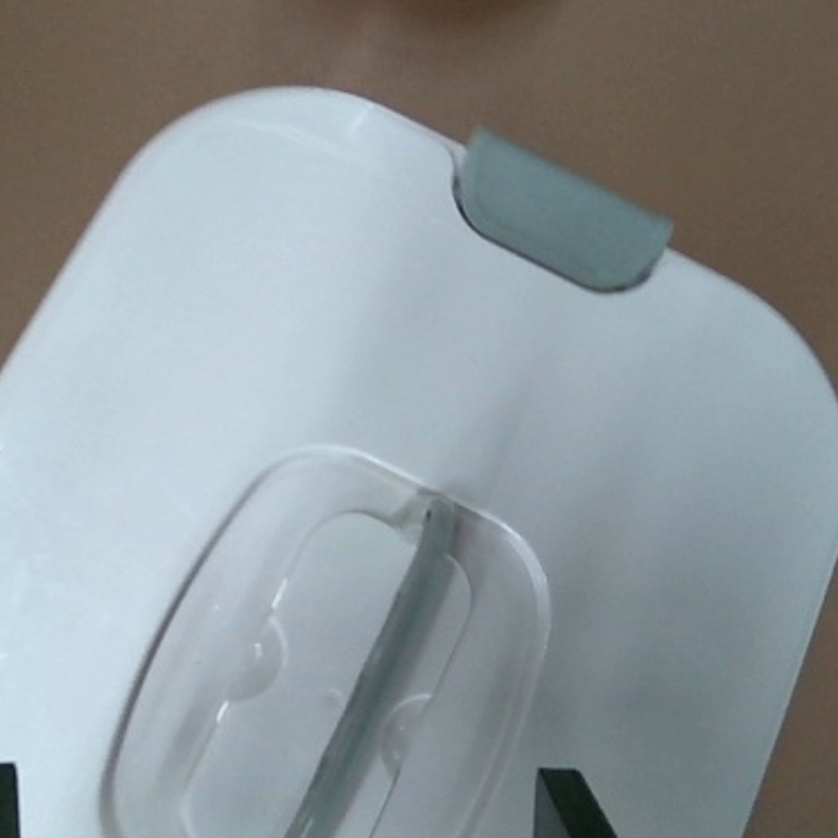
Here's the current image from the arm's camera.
[INFO] viewer distance to the grey clip at (540,211): 0.26 m
[INFO] length estimate for the grey clip at (540,211): 0.06 m
